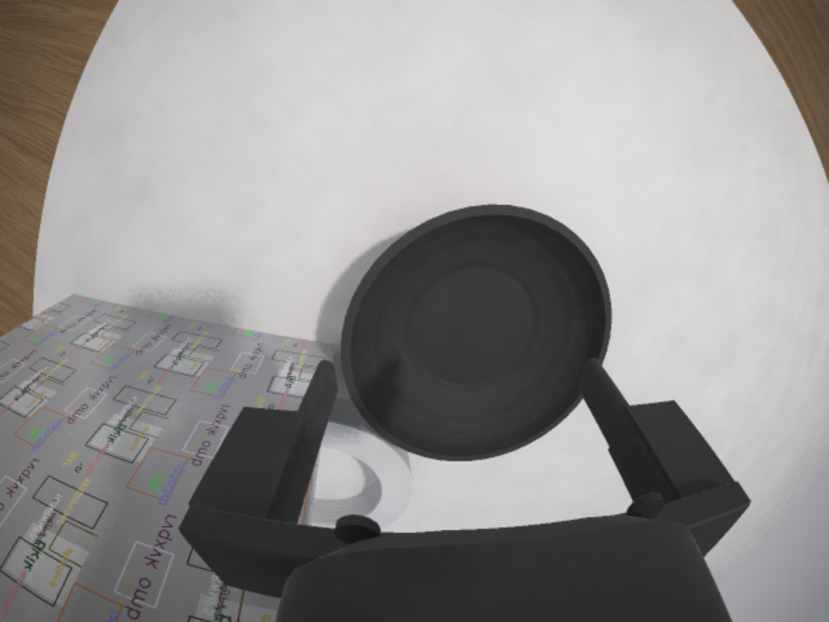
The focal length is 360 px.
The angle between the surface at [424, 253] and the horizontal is 39°.
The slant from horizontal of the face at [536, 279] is 30°.
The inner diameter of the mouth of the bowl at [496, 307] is 0.128 m.
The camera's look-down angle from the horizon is 68°.
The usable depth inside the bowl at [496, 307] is 0.029 m.
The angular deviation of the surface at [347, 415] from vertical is 0°.
